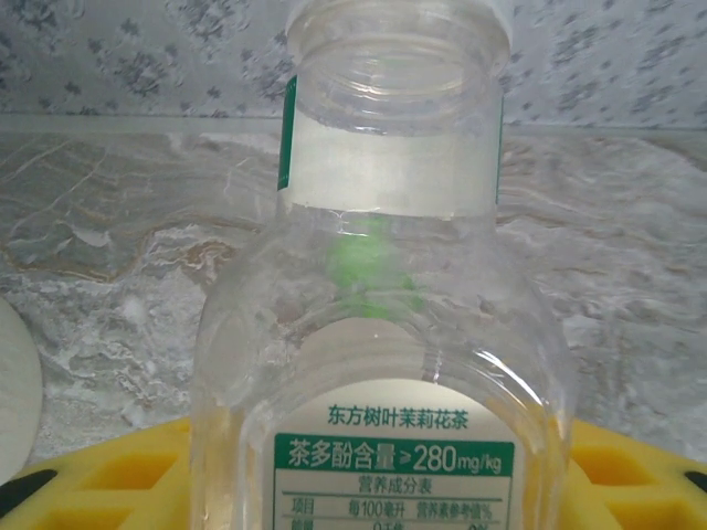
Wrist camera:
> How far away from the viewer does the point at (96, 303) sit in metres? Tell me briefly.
0.321 meters, roughly.
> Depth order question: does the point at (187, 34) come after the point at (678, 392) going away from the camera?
no
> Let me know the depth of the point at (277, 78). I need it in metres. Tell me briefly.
About 0.402 meters.
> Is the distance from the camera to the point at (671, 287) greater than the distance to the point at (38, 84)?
yes
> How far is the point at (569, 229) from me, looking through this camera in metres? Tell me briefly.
0.464 meters, roughly.
